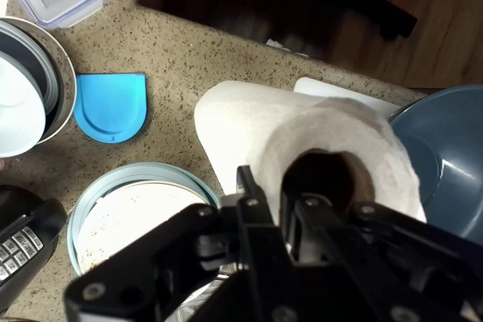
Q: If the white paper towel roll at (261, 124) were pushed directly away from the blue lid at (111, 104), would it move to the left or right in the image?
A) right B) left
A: A
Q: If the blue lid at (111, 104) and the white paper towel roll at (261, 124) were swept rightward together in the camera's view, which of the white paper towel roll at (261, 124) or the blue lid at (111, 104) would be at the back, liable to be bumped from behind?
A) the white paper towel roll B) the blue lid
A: B
